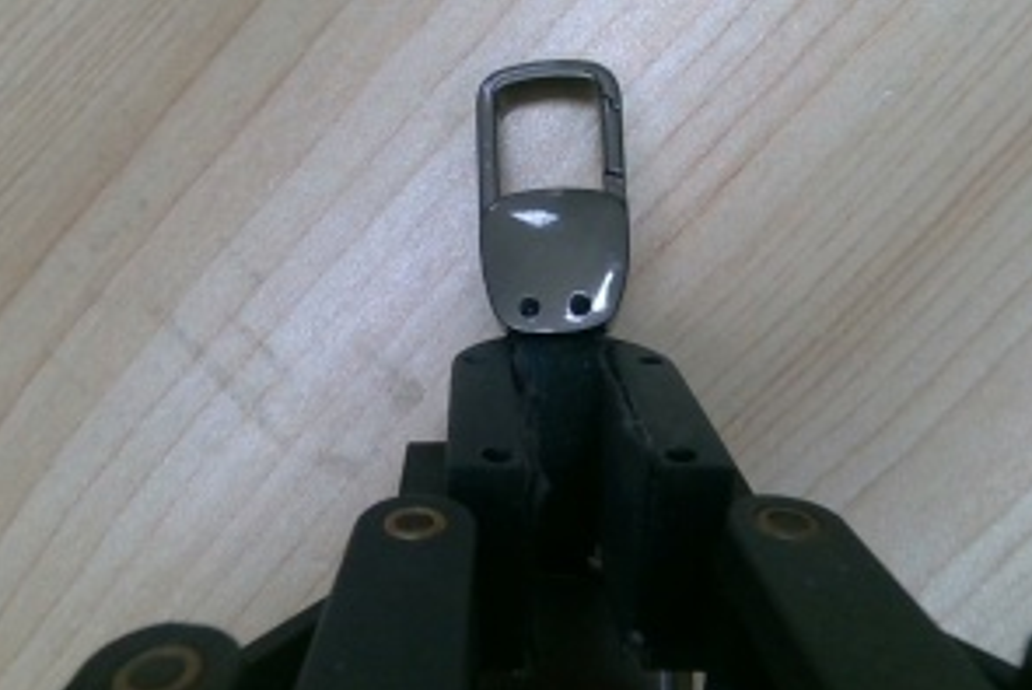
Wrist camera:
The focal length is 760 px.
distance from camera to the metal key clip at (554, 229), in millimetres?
91 millimetres, roughly.

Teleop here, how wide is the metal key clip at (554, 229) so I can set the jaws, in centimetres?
That'd be about 1.9 centimetres.

